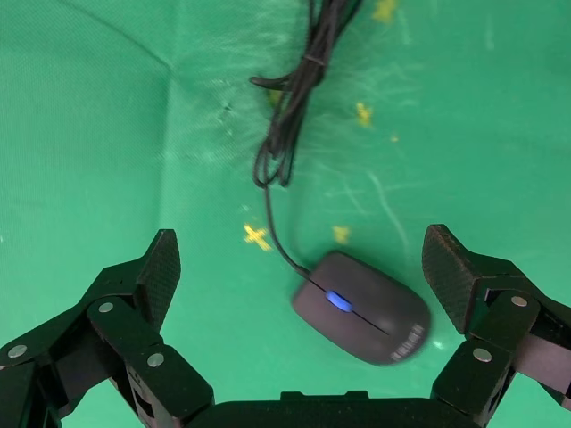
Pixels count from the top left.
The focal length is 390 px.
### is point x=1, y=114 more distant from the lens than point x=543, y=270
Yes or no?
no

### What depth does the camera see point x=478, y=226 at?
30.6 cm

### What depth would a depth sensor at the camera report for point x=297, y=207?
27.0 cm

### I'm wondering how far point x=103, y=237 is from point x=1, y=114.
9.0 cm

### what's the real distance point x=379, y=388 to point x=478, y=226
16.4 cm

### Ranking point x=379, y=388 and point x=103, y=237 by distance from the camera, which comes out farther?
point x=379, y=388

